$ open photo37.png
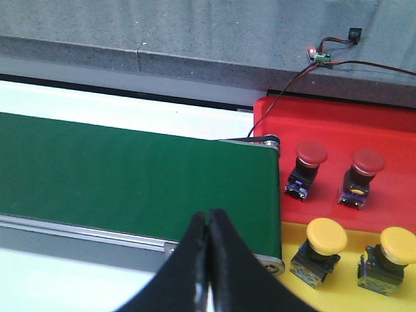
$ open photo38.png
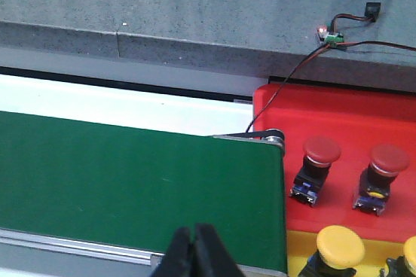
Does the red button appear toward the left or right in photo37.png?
Right

